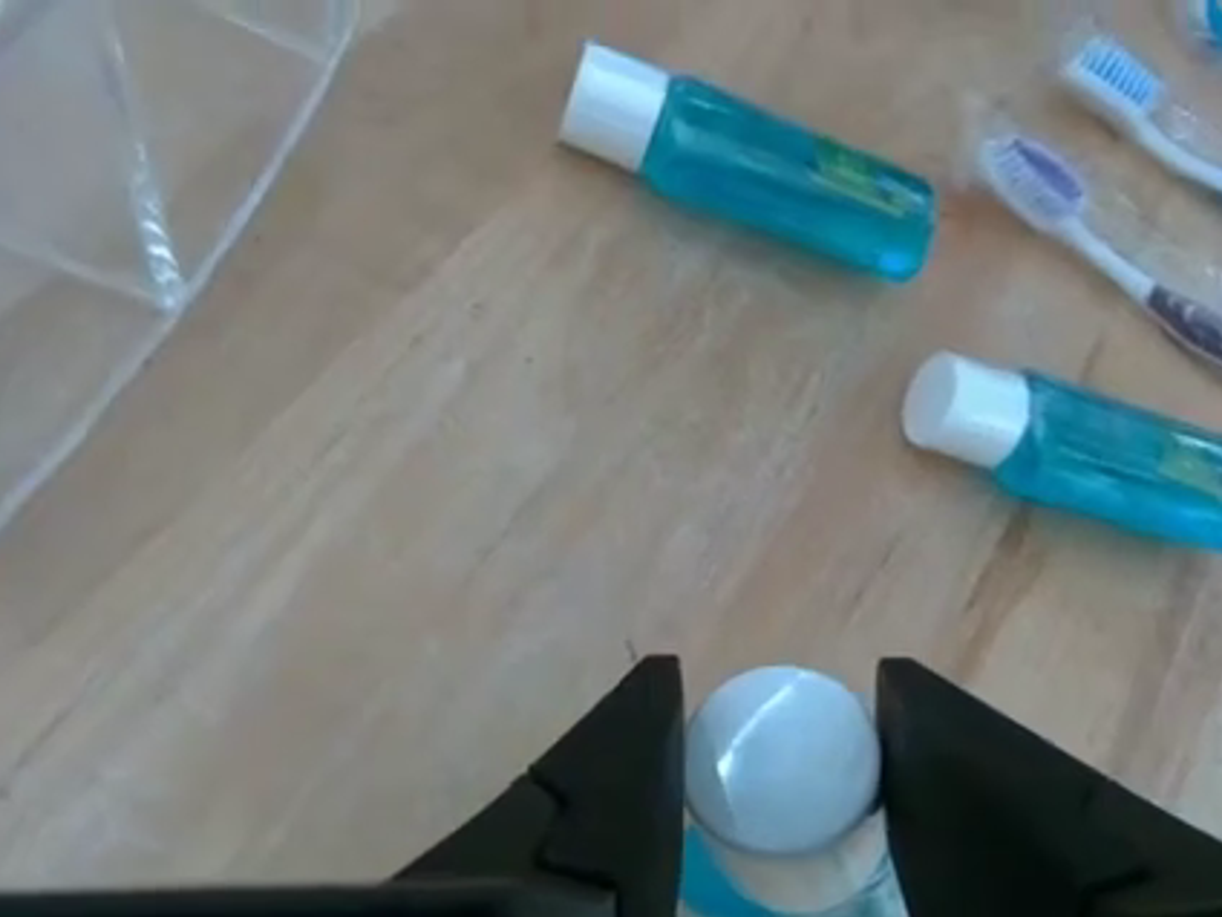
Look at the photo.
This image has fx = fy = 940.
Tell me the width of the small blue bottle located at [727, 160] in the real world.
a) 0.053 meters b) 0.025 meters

b) 0.025 meters

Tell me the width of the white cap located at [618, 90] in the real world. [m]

0.019 meters

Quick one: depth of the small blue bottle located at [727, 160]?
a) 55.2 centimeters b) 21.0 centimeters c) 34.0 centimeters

b) 21.0 centimeters

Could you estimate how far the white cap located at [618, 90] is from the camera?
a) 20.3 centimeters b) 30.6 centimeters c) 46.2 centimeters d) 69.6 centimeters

a) 20.3 centimeters

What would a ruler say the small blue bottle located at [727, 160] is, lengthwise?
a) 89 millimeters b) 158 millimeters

a) 89 millimeters

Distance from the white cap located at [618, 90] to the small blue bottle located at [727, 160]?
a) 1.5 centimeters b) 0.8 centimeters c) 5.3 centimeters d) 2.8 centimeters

d) 2.8 centimeters

